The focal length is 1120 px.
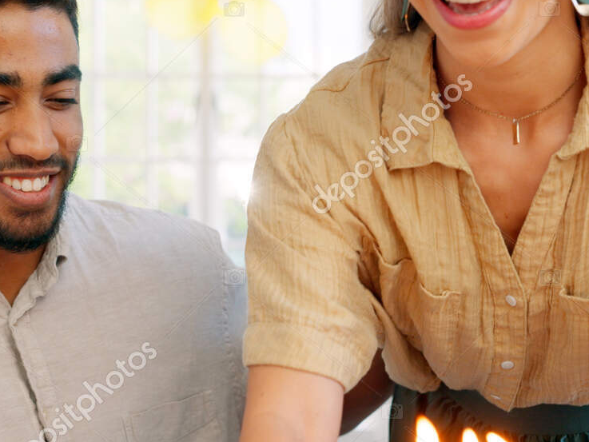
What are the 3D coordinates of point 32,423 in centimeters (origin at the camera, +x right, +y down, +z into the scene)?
(-31, 24, 132)

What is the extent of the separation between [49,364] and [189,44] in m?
3.66

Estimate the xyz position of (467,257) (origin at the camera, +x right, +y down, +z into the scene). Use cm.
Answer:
(18, 4, 115)

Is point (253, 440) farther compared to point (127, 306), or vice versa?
point (127, 306)

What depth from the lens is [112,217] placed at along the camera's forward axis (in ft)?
5.06

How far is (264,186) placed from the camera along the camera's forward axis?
114 centimetres

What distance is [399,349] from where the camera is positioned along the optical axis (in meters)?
1.27

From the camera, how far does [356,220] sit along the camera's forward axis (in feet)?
3.69

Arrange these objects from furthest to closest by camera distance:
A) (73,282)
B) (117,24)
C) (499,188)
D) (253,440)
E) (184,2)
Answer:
(117,24)
(184,2)
(73,282)
(499,188)
(253,440)

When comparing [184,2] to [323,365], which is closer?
[323,365]

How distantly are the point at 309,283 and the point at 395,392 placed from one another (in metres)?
0.48

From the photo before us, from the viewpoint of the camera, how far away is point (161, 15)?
372 cm

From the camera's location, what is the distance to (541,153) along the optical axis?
1.16m

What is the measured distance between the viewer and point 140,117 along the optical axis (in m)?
5.06

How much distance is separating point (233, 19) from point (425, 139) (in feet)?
10.4

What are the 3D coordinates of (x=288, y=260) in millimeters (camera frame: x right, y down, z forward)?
(-5, 38, 1073)

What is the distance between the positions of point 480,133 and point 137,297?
52 centimetres

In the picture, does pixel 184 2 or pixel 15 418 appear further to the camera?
pixel 184 2

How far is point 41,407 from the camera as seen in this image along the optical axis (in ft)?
4.36

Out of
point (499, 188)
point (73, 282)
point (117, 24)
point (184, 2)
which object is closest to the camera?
point (499, 188)

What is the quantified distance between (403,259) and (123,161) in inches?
158

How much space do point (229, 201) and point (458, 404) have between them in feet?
12.1

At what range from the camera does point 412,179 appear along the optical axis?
1.14 metres
